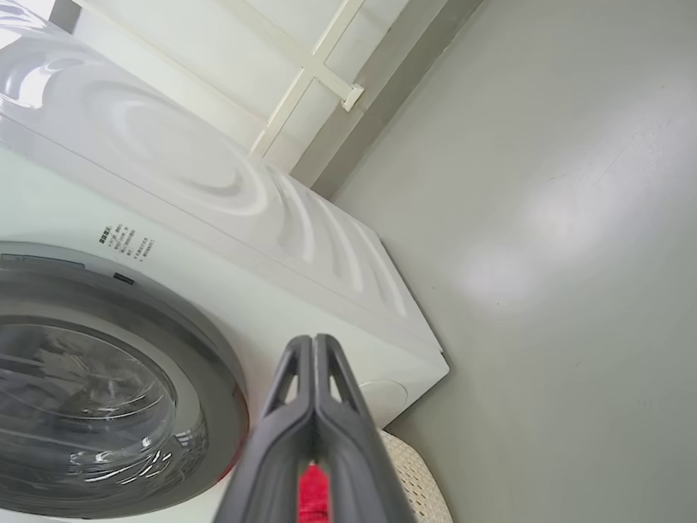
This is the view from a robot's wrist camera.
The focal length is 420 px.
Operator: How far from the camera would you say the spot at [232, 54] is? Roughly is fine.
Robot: 114 centimeters.
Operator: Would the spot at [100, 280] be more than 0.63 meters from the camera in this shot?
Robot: No.
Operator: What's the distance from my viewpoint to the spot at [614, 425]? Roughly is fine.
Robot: 44 centimeters.
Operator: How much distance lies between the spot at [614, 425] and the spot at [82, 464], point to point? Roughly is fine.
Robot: 68 centimeters.
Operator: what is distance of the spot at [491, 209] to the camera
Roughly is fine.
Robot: 73 centimeters.
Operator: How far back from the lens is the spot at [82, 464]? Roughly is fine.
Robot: 57 centimeters.
